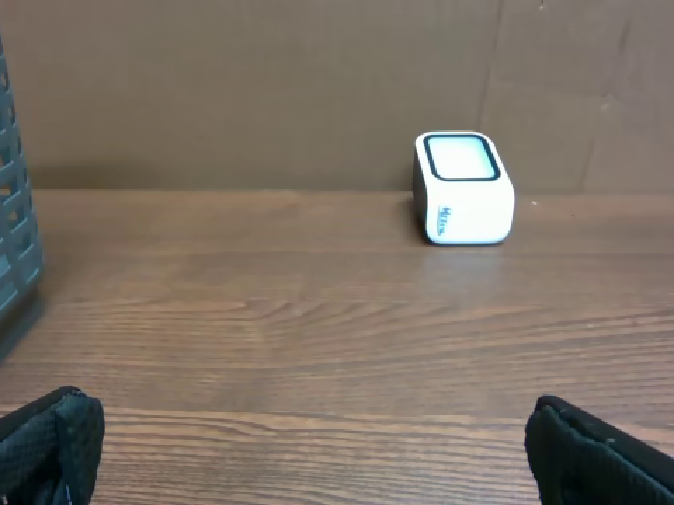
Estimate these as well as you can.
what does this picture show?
A gripper's view of a wood-grain table with a small white boxy device, part of a grey holed container and cardboard behind.
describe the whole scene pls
A wooden tabletop runs back to a brown cardboard backdrop. A small white device with rounded edges sits near the back, right of center, and part of a grey perforated basket or bin shows at the left edge. Two dark gripper fingers poke in from the bottom corners.
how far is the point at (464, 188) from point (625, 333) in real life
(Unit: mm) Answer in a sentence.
Point (625, 333) and the point at (464, 188) are 190 millimeters apart.
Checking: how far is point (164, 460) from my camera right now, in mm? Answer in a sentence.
From the viewpoint of this photo, point (164, 460) is 266 millimeters away.
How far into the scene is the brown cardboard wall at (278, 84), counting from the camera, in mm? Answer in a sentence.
Seen from the camera, the brown cardboard wall at (278, 84) lies at a depth of 567 millimeters.
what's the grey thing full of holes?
It looks like the side of a plastic basket or bin.
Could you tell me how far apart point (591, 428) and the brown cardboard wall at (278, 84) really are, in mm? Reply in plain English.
Straight-line distance, point (591, 428) to the brown cardboard wall at (278, 84): 555 millimeters.
